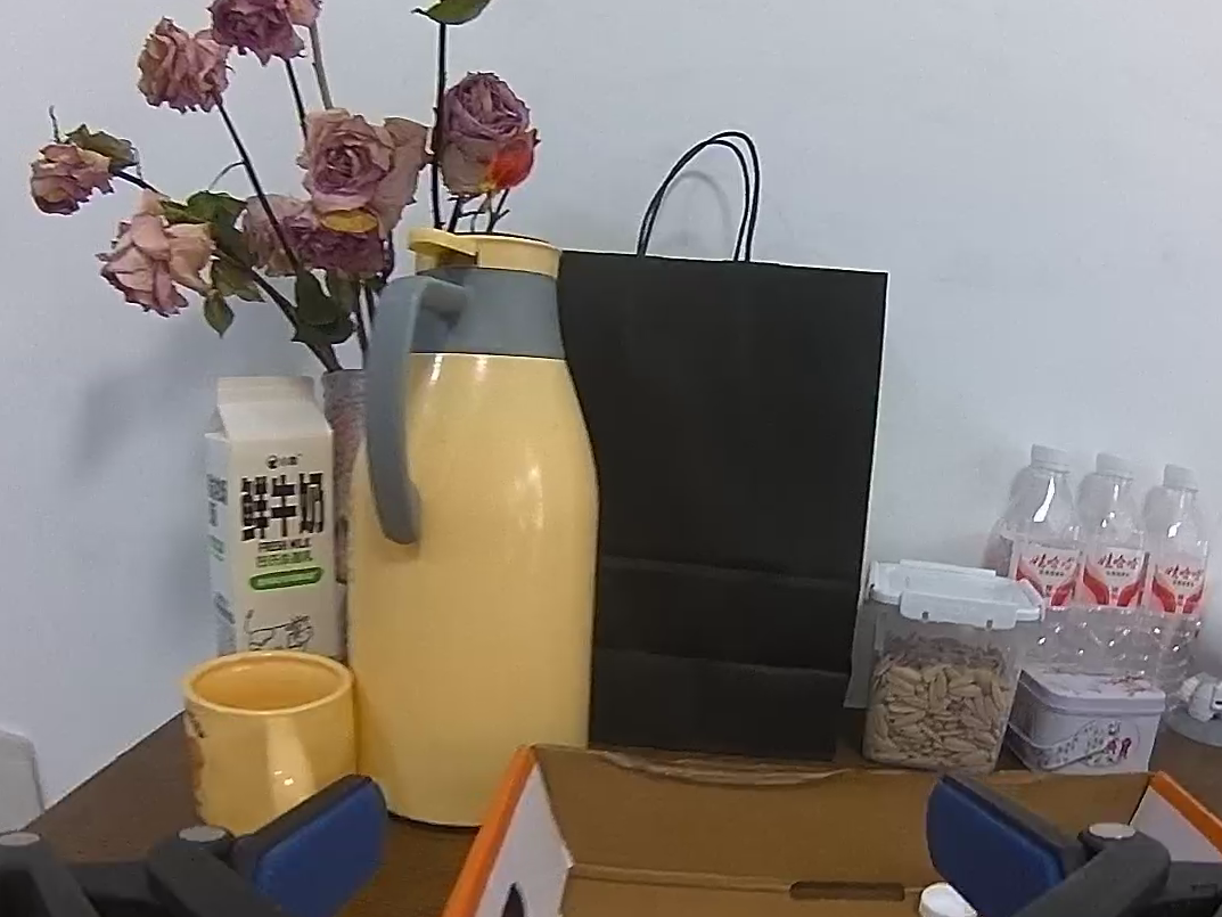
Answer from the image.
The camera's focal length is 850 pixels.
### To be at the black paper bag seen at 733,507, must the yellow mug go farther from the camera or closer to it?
Farther

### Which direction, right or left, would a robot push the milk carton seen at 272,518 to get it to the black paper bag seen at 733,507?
Right

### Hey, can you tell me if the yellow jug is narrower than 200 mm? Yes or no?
Yes

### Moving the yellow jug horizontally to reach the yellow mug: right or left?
Left

